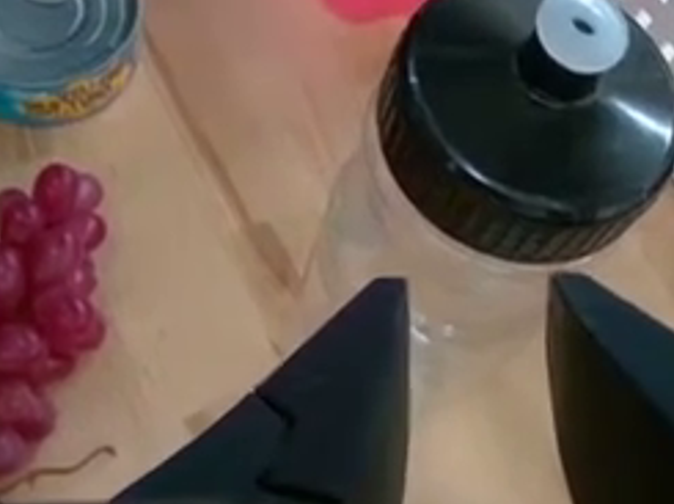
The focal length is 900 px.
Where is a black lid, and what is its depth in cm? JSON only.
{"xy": [529, 95], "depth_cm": 18.6}
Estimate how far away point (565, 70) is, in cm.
17.5
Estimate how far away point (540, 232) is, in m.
0.185
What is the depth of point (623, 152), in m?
0.188
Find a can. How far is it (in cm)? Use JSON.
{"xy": [34, 12], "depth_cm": 37.4}
